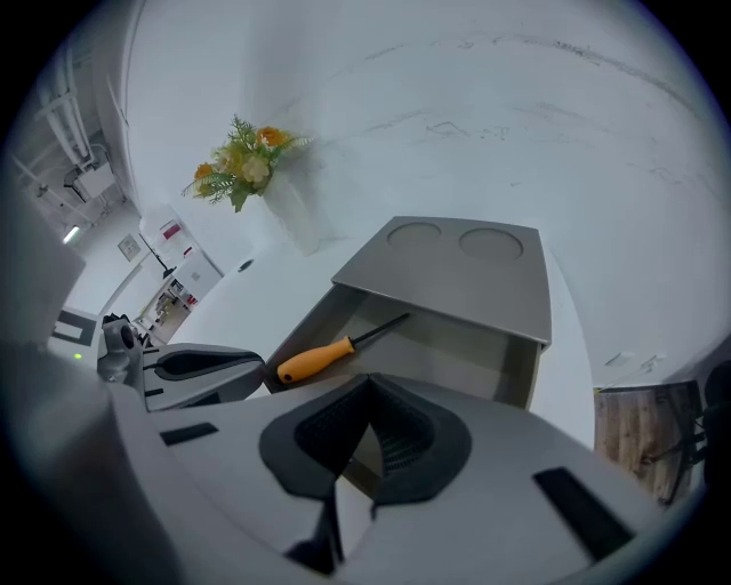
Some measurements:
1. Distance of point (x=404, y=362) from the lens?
16.4 centimeters.
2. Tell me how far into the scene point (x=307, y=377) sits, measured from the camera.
17.7 centimeters.
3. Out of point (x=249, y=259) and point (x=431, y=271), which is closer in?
Point (x=431, y=271).
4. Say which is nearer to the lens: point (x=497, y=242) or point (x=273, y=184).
Point (x=497, y=242).
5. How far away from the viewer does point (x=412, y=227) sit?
25.7 centimeters.
